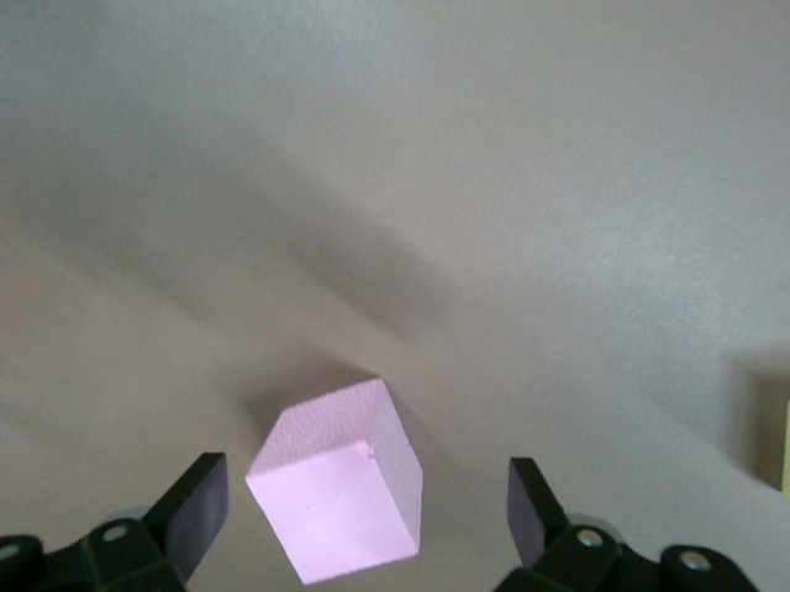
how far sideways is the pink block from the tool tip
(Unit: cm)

For the pink block: 1.7 cm to the left.

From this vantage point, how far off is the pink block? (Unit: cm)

It's about 20.8 cm away.

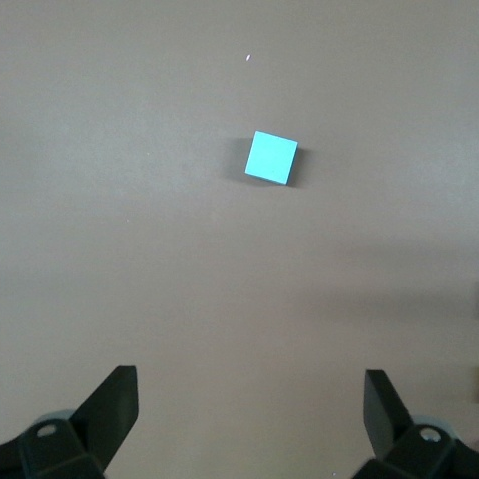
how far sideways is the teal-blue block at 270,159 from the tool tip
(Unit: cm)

For the teal-blue block at 270,159: 0.3 cm to the right.

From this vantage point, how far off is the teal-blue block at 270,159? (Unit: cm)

It's about 52.8 cm away.

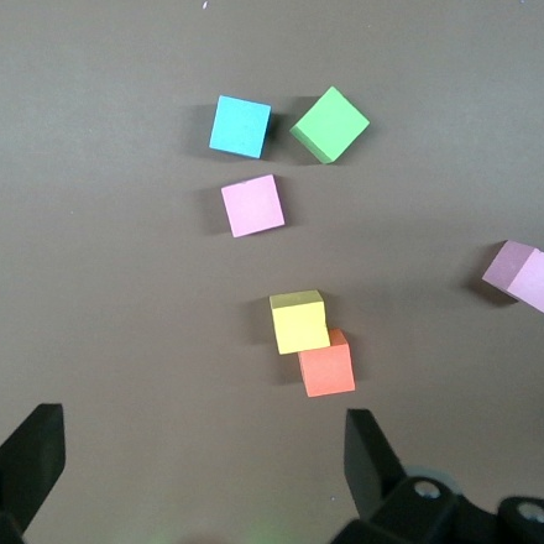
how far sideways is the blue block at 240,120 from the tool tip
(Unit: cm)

For the blue block at 240,120: 1.6 cm to the right.

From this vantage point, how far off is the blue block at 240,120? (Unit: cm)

It's about 54.1 cm away.

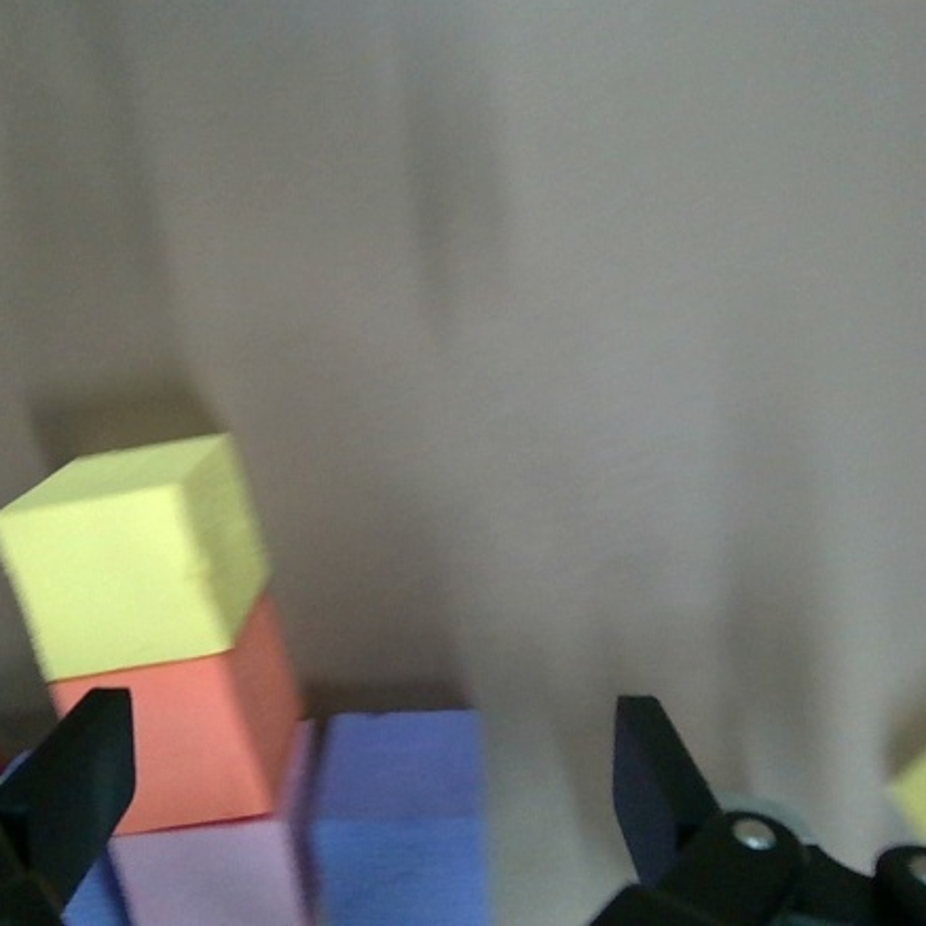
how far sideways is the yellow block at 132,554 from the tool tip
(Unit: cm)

For the yellow block at 132,554: 8.1 cm to the left.

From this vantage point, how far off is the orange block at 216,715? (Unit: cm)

It's about 26.8 cm away.

